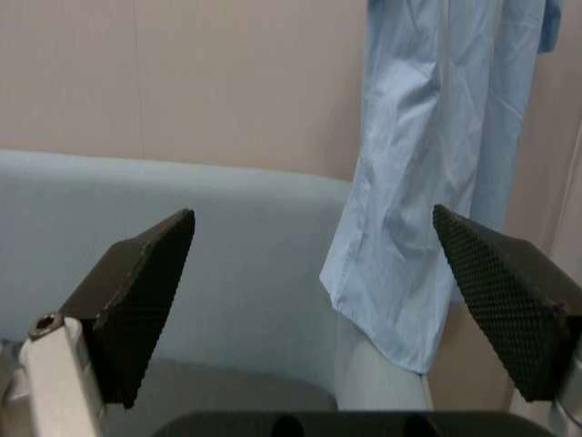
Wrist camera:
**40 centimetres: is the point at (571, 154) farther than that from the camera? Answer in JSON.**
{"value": true}

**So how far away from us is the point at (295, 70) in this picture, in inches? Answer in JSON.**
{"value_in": 27.5}

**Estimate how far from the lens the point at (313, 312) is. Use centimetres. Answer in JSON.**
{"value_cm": 72.7}

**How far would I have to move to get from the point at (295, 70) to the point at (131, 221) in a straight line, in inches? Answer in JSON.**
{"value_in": 19.8}

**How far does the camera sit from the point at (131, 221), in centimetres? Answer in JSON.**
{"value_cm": 75.6}

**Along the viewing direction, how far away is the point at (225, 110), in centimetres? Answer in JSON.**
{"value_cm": 72.5}

